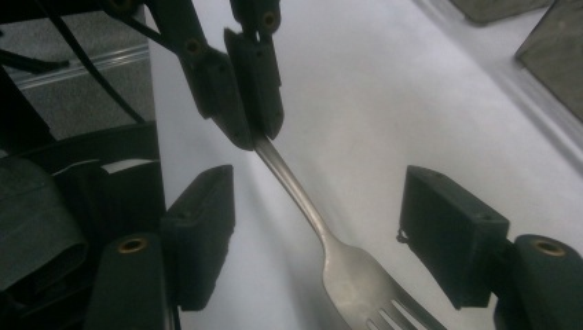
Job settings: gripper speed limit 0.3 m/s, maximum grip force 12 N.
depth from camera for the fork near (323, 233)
About 9.7 cm.
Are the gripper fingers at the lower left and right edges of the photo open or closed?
They are open.
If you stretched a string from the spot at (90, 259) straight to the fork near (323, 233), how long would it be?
About 18.5 cm.
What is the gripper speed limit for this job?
The gripper speed limit is 0.3 m/s.
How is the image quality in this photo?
The picture is rather soft and grainy, with muted colours.
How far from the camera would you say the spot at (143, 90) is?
About 109.7 cm.
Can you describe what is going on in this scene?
A metal fork is held by its handle in a dark gripper reaching in from the top, above a white surface. Another pair of dark gripper fingers comes in from the lower left and right, on either side of the fork. Dark items and a grey floor can be seen at the left.
